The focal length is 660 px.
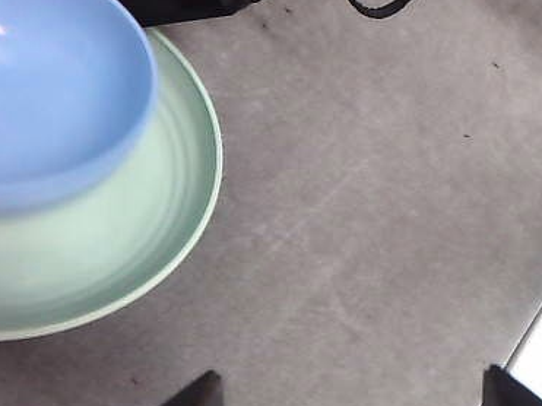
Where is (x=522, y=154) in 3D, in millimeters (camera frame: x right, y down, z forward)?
(179, -35, 459)

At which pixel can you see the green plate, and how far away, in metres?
(67, 272), 0.309 metres

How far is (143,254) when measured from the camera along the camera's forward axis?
31.9cm

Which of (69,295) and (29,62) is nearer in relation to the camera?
(69,295)

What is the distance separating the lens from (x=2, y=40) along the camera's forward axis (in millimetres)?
325

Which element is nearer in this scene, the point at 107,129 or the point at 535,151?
the point at 107,129

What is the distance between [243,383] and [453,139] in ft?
0.740

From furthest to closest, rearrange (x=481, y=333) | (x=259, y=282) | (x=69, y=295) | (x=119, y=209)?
(x=481, y=333) > (x=259, y=282) > (x=119, y=209) > (x=69, y=295)

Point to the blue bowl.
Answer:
(3, 73)

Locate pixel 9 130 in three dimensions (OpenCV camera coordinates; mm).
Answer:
(-116, -32, 319)

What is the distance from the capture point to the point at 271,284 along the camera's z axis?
35.7 centimetres

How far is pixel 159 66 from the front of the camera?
369mm

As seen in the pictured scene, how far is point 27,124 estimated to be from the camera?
32.1 cm

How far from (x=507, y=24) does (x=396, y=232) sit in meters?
0.236

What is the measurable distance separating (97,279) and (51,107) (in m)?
0.083

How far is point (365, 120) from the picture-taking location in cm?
43.0

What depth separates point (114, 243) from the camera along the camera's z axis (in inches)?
12.59

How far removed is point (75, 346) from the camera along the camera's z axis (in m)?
0.315

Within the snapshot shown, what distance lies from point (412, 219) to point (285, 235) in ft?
0.281
